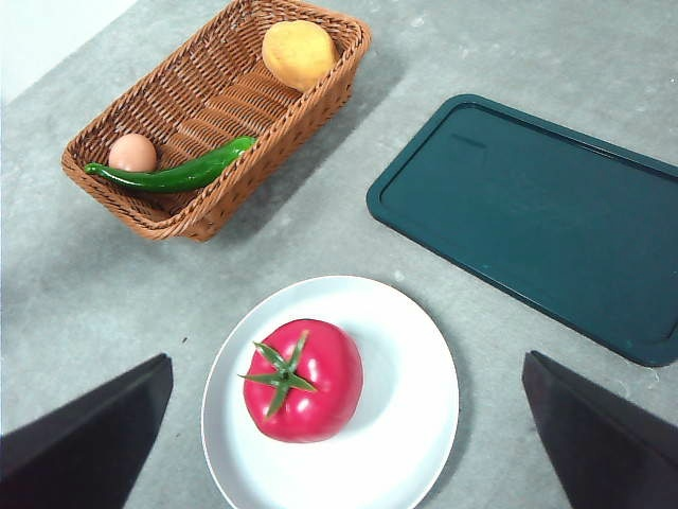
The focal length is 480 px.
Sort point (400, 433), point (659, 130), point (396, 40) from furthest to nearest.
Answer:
point (396, 40), point (659, 130), point (400, 433)

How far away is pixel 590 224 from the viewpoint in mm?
375

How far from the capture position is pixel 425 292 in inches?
14.98

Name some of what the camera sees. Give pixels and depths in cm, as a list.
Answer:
- plate (408, 414): 33.0 cm
- egg (131, 152): 47.1 cm
- dark green flat tray (552, 223): 38.2 cm
- green chili pepper (174, 174): 45.6 cm
- matte orange fruit (299, 54): 46.1 cm

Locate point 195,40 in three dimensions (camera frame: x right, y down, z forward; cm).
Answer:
(-16.3, -22.8, 51.6)

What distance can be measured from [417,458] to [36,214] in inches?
18.78

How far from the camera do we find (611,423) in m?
0.087

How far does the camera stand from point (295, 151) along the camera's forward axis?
48.8 cm

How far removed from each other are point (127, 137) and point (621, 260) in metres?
0.457

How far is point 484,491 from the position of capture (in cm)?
30.3

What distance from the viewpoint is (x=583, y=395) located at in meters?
0.096

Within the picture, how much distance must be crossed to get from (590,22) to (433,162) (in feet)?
0.765

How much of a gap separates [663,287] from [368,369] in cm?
21.7

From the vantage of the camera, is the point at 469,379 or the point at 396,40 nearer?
the point at 469,379

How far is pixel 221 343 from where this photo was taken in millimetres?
397

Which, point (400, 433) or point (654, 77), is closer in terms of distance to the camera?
point (400, 433)

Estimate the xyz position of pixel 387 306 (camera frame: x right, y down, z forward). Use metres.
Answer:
(0.031, 0.041, 0.366)

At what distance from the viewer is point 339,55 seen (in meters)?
0.485
